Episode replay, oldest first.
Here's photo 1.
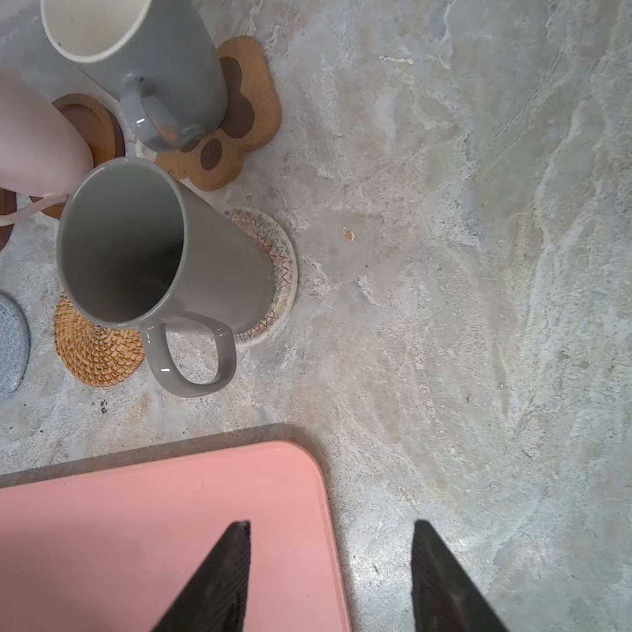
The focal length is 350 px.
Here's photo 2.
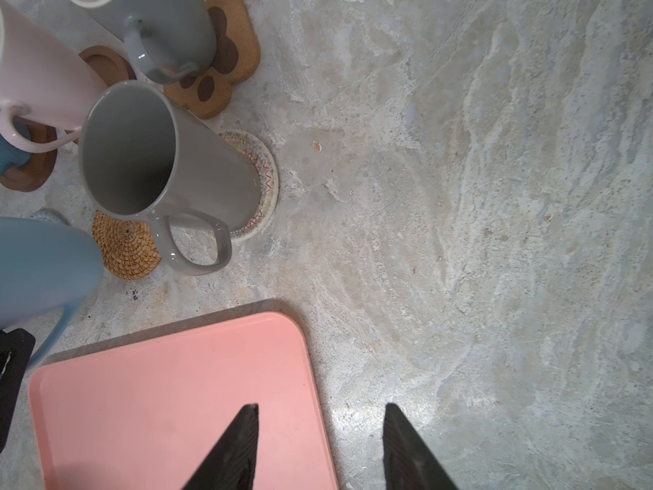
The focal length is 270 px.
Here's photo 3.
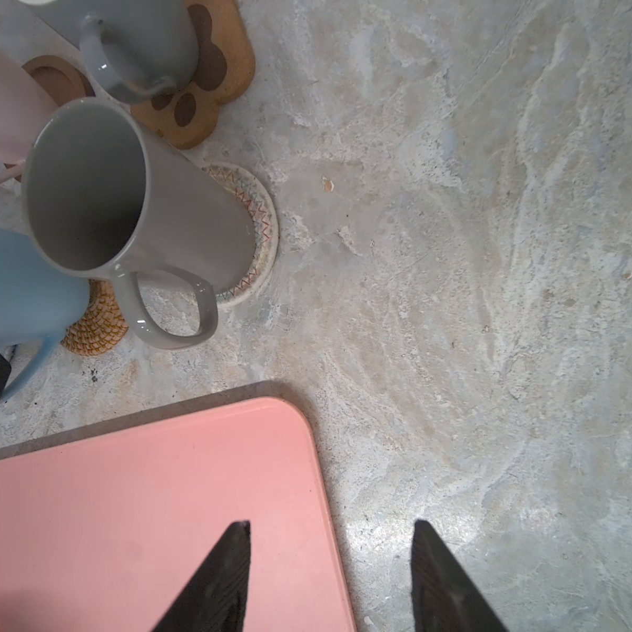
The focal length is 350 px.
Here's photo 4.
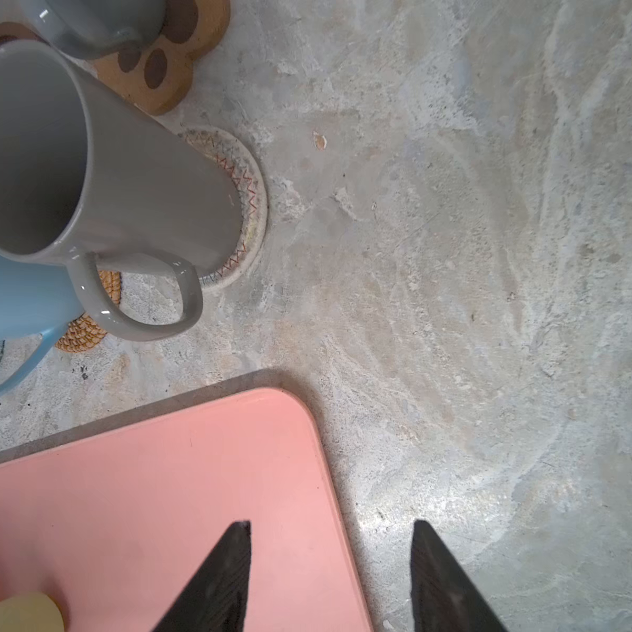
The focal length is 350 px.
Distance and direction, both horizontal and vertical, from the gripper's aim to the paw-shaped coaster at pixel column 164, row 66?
left 10.8 centimetres, up 13.7 centimetres
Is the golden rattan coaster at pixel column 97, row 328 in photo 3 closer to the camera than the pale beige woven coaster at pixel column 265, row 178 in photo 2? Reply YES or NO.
NO
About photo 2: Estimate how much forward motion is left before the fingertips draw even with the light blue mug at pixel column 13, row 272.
11.3 centimetres
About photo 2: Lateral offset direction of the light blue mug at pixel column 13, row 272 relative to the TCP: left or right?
left
